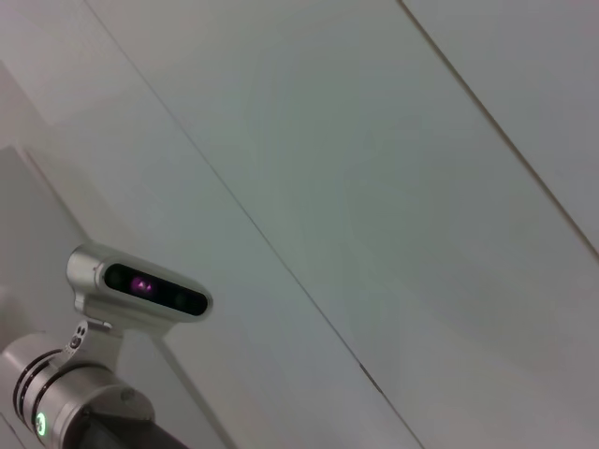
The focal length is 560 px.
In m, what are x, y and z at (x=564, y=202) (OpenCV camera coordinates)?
(0.193, -0.019, 0.426)

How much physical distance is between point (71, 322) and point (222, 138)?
0.800 metres

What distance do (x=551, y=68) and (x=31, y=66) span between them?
3.021ft

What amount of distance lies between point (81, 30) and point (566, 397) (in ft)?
2.513

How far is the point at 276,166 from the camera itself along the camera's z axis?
658 millimetres

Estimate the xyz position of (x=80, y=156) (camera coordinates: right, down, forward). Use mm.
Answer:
(-420, -132, 1062)

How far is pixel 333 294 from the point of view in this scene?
0.709 meters

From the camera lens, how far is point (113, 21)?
74.6 cm

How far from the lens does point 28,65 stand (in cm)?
102.0

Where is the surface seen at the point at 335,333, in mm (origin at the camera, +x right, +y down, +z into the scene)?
(39, 141, 752)

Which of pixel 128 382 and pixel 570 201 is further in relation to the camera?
pixel 128 382

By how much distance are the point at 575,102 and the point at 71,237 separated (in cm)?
121.6

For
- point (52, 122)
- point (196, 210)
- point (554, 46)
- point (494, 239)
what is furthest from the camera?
point (52, 122)

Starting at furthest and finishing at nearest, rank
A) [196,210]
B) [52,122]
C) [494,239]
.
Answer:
[52,122] > [196,210] > [494,239]

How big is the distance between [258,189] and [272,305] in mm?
206

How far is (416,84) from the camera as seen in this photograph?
1.530 feet

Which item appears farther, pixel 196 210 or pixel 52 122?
pixel 52 122

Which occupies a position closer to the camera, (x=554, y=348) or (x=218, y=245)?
(x=554, y=348)

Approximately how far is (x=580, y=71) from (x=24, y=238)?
1.261 m

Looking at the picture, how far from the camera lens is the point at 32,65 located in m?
1.004

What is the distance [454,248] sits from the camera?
52.5cm

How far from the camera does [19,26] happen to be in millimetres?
967

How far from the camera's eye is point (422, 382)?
66.5 cm
